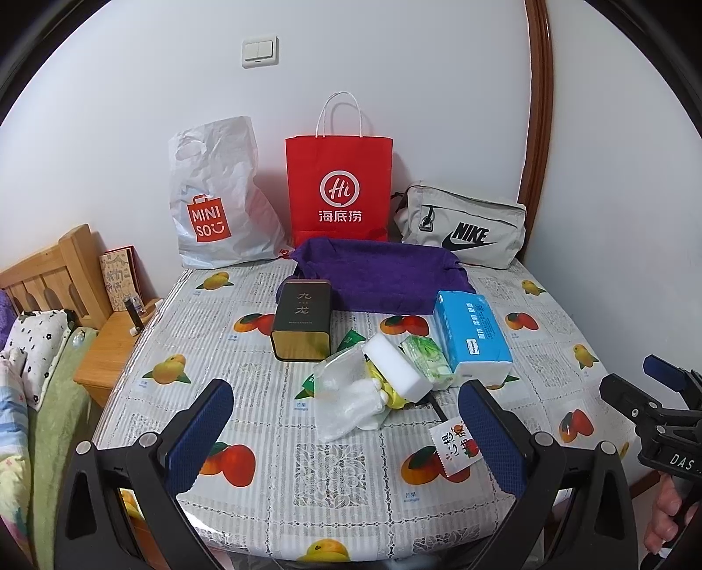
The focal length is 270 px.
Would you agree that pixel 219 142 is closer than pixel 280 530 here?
No

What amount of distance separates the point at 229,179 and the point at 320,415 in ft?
1.452

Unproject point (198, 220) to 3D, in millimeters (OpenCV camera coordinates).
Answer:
(-306, -174, 475)

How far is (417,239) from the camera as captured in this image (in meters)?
0.621

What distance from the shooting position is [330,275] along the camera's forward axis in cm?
54.8

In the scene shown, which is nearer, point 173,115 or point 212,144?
point 212,144

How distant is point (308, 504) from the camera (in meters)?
0.222

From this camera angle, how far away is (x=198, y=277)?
543 mm

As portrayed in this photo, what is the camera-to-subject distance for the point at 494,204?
57.1 cm

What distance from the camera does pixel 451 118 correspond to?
1.850 feet

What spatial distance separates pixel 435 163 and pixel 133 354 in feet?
2.737

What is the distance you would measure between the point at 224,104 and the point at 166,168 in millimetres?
240

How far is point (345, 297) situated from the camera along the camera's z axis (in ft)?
1.495

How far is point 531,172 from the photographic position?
0.625 metres

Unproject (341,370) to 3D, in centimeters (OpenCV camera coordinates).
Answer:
(-0.7, 7.9, 31.6)

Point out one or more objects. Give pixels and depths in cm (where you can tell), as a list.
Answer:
- worktop (281,521): 20.3 cm
- dark tin (302,320): 35.7 cm
- white plastic bag (215,197): 44.6 cm
- crumpled clear plastic bag (346,399)
- red paper bag (338,188): 54.8 cm

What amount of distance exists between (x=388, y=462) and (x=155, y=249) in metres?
0.854

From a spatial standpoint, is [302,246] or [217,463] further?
[302,246]
